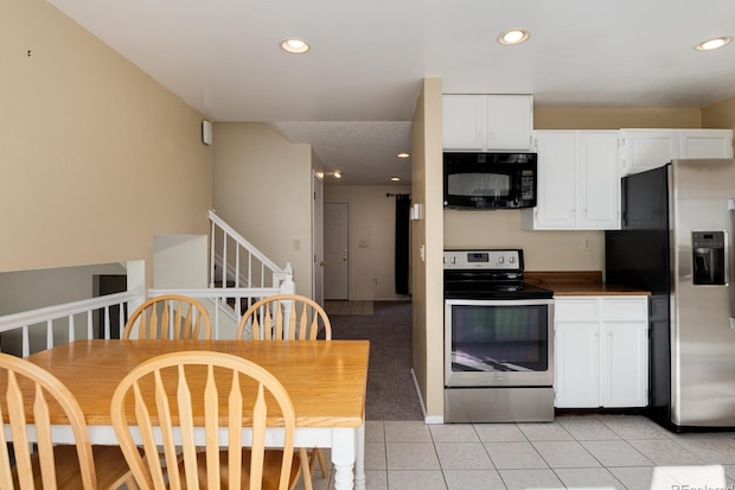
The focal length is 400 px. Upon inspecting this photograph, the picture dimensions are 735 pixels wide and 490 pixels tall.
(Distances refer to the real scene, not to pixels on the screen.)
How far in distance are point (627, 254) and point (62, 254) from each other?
142 inches

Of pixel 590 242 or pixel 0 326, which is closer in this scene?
pixel 0 326

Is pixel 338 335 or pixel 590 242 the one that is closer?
pixel 590 242

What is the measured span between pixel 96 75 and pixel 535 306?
9.78ft

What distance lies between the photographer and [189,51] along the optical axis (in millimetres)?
2293

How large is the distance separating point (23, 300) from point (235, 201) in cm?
224

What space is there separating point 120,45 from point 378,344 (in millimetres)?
3780

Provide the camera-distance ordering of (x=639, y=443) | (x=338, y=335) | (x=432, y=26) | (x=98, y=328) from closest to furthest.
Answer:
(x=432, y=26), (x=639, y=443), (x=98, y=328), (x=338, y=335)

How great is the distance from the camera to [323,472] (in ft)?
6.72

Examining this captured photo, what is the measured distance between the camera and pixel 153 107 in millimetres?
2737

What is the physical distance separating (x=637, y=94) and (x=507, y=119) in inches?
39.5

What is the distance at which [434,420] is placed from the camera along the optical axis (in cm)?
268

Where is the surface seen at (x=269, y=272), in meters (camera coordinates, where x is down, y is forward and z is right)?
(0.32, 4.68, -1.15)

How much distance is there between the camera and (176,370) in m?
1.54

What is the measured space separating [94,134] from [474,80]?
7.68 feet

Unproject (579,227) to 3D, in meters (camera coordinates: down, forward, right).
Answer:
(-0.14, 3.05, 1.62)

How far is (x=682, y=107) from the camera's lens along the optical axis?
3.27 m

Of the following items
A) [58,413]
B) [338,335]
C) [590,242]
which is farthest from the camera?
[338,335]

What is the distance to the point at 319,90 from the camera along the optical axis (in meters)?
2.89

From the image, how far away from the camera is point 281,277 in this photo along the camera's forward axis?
349 centimetres

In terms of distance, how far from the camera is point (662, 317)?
2615 millimetres

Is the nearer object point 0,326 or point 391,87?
point 0,326

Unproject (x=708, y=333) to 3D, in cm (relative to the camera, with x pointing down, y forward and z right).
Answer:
(56, 248, 213)
